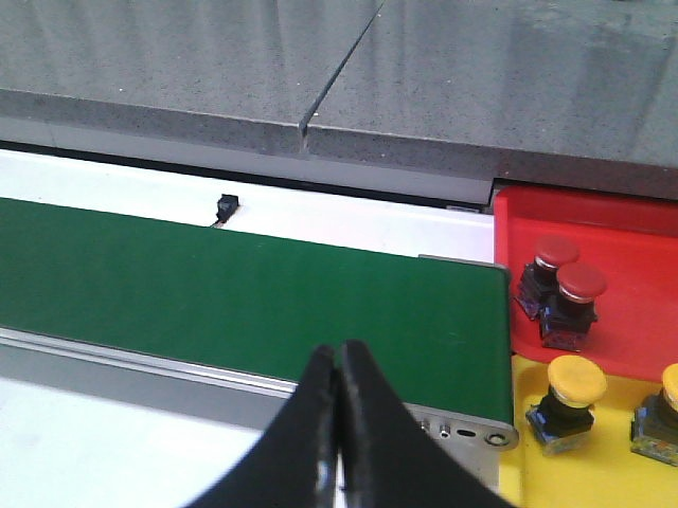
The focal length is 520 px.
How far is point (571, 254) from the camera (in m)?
0.446
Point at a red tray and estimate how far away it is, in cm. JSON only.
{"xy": [625, 235], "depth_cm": 58.5}
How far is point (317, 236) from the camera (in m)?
0.593
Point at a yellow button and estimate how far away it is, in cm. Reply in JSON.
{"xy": [577, 381], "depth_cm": 34.9}
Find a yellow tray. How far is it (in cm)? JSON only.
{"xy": [601, 475], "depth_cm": 37.7}
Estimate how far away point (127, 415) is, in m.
0.422
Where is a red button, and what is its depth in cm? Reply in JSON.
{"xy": [554, 249], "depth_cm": 45.1}
